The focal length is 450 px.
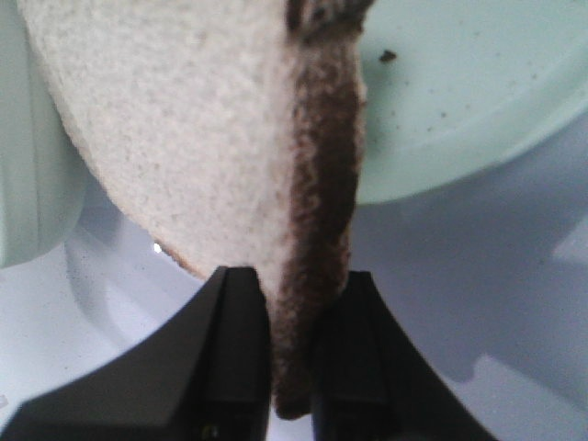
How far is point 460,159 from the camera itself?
99mm

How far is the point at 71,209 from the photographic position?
199 mm

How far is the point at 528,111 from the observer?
9.3 cm

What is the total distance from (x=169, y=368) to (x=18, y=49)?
13.8 centimetres

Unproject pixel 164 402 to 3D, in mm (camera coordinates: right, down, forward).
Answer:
(-19, 29, 65)

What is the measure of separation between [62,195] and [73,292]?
5.07 inches

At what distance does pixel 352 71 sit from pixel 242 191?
4.0cm

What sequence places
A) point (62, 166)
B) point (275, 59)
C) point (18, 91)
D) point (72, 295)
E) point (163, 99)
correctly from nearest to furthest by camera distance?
point (275, 59) → point (163, 99) → point (18, 91) → point (62, 166) → point (72, 295)

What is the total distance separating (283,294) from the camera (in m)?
0.089

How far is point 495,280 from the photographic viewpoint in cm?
11.8

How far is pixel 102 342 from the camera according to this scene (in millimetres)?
282

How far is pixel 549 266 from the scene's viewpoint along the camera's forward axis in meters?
0.110

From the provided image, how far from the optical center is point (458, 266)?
4.87 inches

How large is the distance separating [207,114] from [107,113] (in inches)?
2.15

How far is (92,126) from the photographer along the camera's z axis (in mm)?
149

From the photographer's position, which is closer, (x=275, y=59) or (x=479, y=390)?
(x=275, y=59)

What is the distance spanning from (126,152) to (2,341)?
38.6 centimetres

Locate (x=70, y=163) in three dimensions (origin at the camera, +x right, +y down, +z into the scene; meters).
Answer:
(-0.094, -0.015, 0.189)

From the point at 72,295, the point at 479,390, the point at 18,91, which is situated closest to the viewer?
the point at 479,390

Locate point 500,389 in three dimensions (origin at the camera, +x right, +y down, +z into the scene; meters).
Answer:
(0.056, 0.052, 0.124)

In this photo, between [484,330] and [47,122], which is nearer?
[484,330]

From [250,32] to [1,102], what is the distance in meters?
0.128
